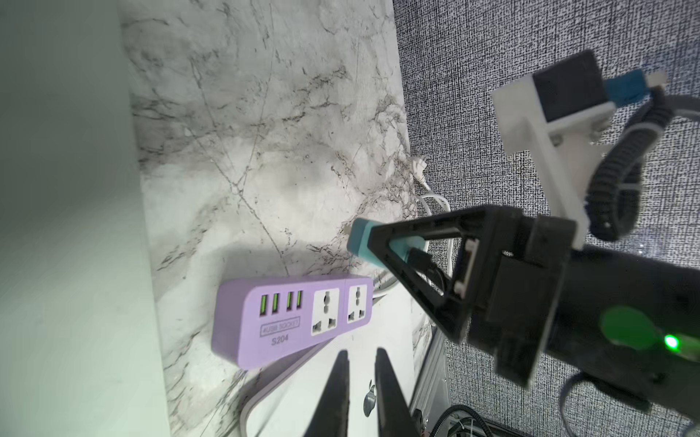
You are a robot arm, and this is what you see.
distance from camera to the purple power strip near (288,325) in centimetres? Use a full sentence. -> Looking through the camera, the purple power strip near (288,325) is about 17.3 cm away.
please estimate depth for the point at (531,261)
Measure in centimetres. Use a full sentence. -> The point at (531,261) appears at a camera distance of 10.6 cm.
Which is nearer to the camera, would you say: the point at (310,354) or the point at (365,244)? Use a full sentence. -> The point at (310,354) and the point at (365,244) differ in depth, and the closer of them is the point at (365,244).
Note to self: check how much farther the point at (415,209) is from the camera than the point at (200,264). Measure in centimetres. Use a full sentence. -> The depth of the point at (415,209) exceeds that of the point at (200,264) by 32.0 cm.
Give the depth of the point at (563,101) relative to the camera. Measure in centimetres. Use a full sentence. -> The camera is separated from the point at (563,101) by 12.9 cm.
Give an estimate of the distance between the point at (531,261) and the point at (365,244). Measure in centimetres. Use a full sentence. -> The 3D distance between the point at (531,261) and the point at (365,244) comes to 10.3 cm.
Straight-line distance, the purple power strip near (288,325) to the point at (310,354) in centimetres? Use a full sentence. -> The straight-line distance between the purple power strip near (288,325) and the point at (310,354) is 6.4 cm.
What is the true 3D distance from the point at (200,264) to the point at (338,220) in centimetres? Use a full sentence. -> The Euclidean distance from the point at (200,264) to the point at (338,220) measures 14.2 cm.
